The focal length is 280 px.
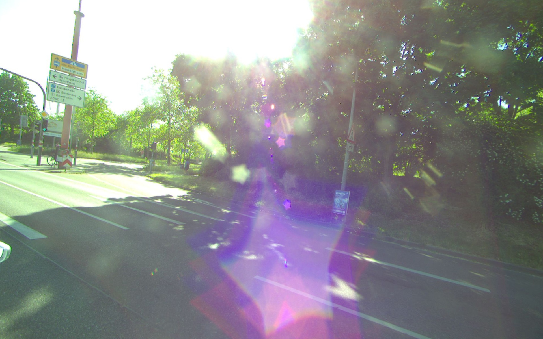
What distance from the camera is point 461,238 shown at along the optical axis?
10.0 m

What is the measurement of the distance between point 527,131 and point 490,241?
22.2 feet

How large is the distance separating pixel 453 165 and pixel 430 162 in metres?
1.48

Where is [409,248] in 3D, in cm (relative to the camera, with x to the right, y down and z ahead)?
(406, 204, 826)

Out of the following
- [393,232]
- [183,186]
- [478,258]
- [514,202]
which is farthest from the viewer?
[183,186]

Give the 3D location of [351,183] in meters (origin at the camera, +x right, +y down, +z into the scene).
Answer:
(3.96, 0.30, 13.95)

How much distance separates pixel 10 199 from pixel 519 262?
13724 mm

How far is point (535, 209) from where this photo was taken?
10.7 m

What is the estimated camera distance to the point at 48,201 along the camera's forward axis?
7.70 metres

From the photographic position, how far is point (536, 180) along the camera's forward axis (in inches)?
421

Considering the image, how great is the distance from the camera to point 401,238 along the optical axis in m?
8.99

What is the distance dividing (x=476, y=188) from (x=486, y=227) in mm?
1952

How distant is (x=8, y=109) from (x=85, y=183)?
6554cm

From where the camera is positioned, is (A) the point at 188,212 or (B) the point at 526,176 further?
(B) the point at 526,176

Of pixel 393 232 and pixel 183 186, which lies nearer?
pixel 393 232

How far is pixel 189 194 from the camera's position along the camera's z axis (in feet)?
48.7

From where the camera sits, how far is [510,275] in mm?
6688

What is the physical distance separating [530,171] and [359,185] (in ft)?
21.4

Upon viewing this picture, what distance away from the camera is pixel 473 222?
35.5 feet

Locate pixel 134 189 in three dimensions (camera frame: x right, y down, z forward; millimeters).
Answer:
(-6679, 569, 13487)

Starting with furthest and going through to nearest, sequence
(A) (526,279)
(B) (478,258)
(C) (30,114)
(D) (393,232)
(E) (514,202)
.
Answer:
(C) (30,114) → (E) (514,202) → (D) (393,232) → (B) (478,258) → (A) (526,279)

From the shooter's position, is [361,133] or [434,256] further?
[361,133]

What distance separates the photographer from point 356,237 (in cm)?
910
